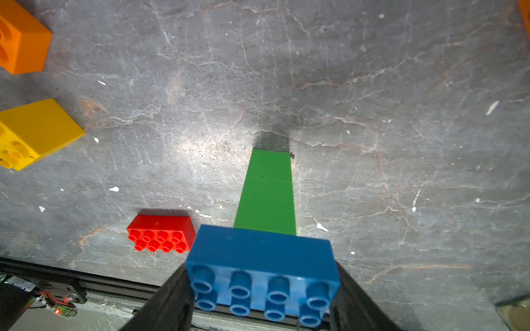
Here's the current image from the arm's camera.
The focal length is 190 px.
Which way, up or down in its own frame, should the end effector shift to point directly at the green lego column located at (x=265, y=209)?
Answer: Move the gripper up.
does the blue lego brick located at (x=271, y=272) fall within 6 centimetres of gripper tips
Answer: Yes.
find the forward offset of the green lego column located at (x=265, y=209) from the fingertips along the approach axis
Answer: 17 millimetres ahead.
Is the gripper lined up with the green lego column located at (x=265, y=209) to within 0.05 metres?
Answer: Yes.
